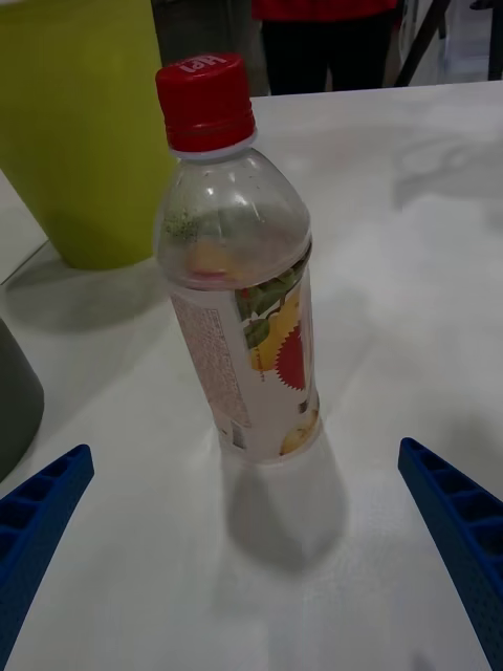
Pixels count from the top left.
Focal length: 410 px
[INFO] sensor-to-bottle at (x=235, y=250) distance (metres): 0.15
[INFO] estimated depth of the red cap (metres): 0.13
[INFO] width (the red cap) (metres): 0.03
